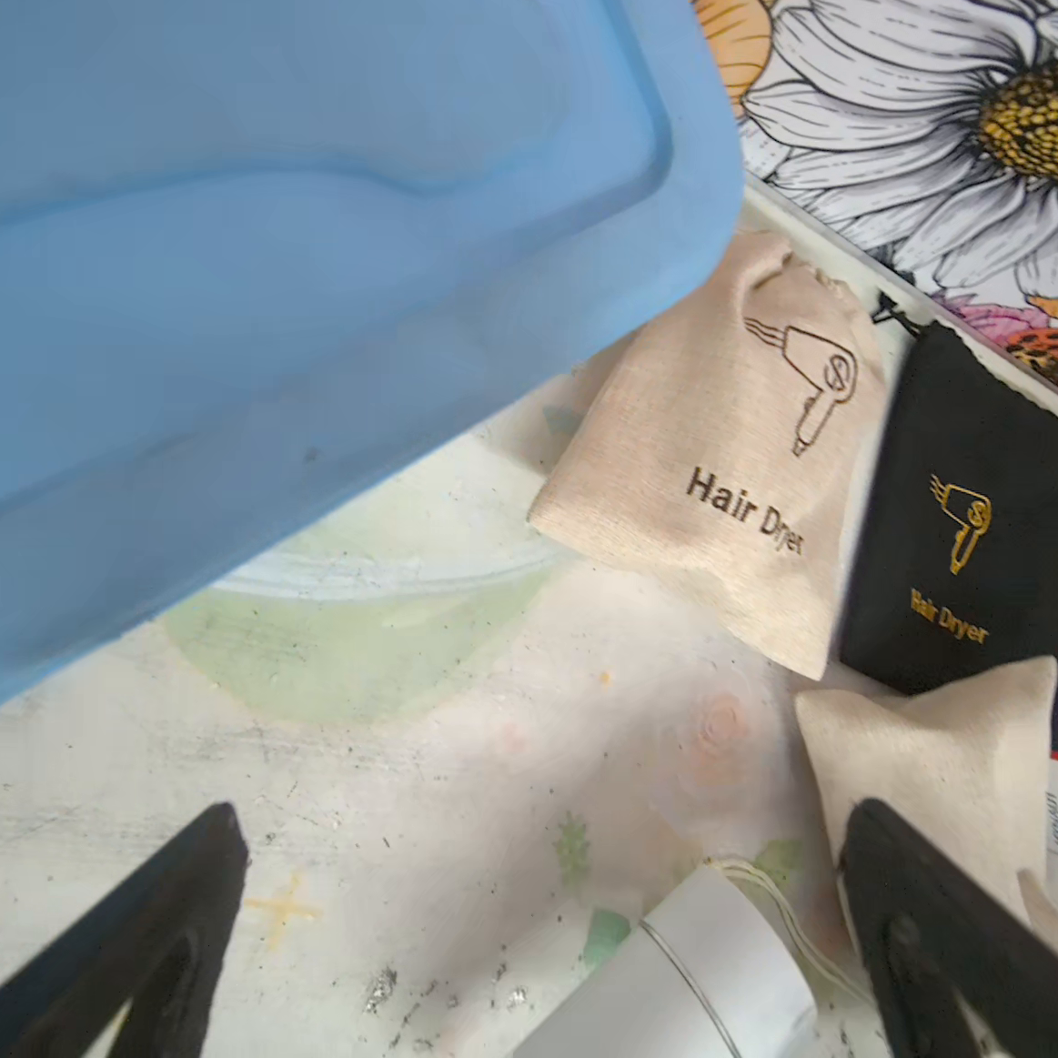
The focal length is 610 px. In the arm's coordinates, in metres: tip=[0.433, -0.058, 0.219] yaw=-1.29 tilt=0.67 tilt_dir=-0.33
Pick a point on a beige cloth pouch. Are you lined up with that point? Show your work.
Beige cloth pouch: at (950, 752)
Going straight down, the gripper lands at: (367, 637)
Gap right in the picture ≈ 0.313 m
Gap up in the picture ≈ -0.072 m
Picture right, in the arm's axes = (cos(yaw), sin(yaw)) = (cos(-1.29), sin(-1.29)) = (0.277, -0.961)
Picture up, in the arm's axes = (-sin(yaw), cos(yaw)) = (0.961, 0.277)
Move = gap right × picture right + gap up × picture up = 0.313 × (0.277, -0.961) + (-0.072) × (0.961, 0.277) = (0.018, -0.321) m
New position = tip + move = (0.433, -0.058) + (0.018, -0.321) = (0.451, -0.379) m
Length of the move = √(0.018² + (-0.321)²) = 0.322 m
Lined up (within 0.02 m)? 0.322 ≥ 0.02, so no
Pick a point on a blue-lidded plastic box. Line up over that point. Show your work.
Blue-lidded plastic box: at (143, 245)
Going straight down, the gripper lands at: (367, 637)
Gap right in the picture ≈ -0.061 m
Gap up in the picture ≈ 0.091 m
Picture right, in the arm's axes = (cos(yaw), sin(yaw)) = (cos(-1.29), sin(-1.29)) = (0.277, -0.961)
Picture up, in the arm's axes = (-sin(yaw), cos(yaw)) = (0.961, 0.277)
Move = gap right × picture right + gap up × picture up = -0.061 × (0.277, -0.961) + 0.091 × (0.961, 0.277) = (0.071, 0.084) m
New position = tip + move = (0.433, -0.058) + (0.071, 0.084) = (0.504, 0.026) m
Length of the move = √(0.071² + 0.084²) = 0.110 m
Lined up already (within 0.02 m)? 0.110 ≥ 0.02, so no
